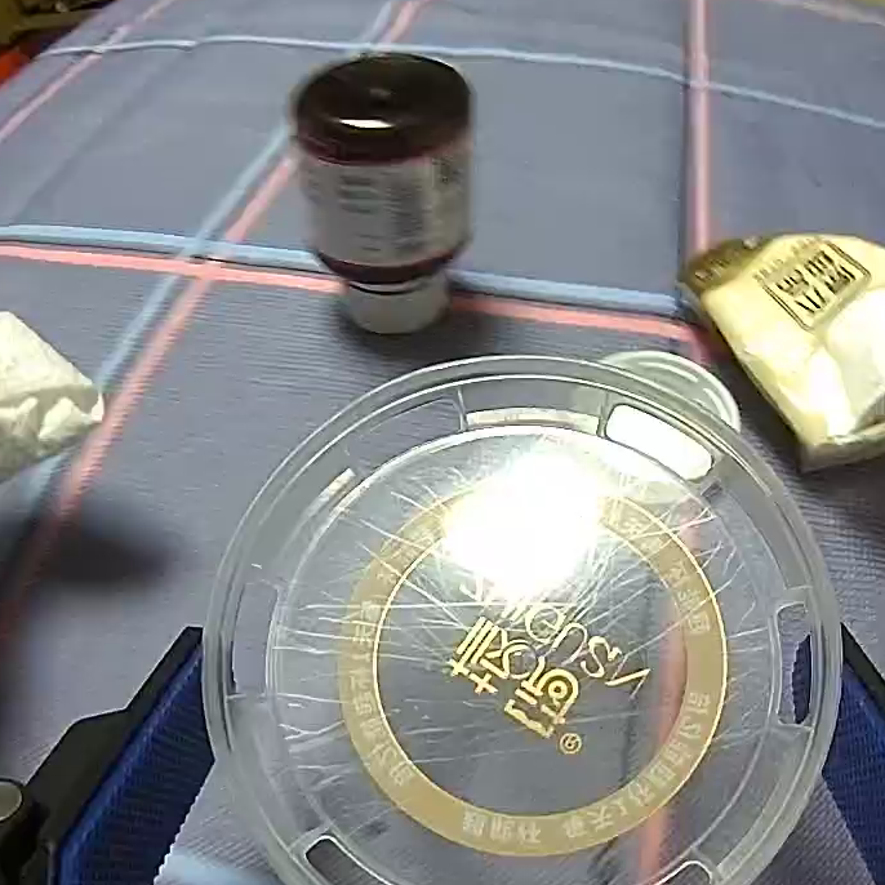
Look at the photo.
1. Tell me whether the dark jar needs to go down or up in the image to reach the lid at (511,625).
down
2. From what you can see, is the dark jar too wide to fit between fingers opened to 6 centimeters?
no
